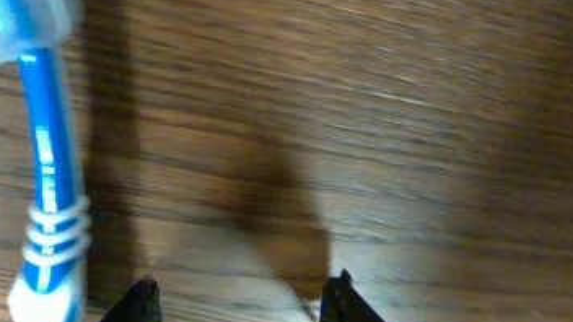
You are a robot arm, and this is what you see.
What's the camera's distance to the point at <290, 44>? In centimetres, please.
8.6 centimetres
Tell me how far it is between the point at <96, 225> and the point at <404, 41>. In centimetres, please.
6.2 centimetres
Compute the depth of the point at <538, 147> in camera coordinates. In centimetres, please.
10.1 centimetres
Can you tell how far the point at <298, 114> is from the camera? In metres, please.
0.091 metres
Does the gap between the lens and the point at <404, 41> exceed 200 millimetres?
no
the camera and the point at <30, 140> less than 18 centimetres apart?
yes
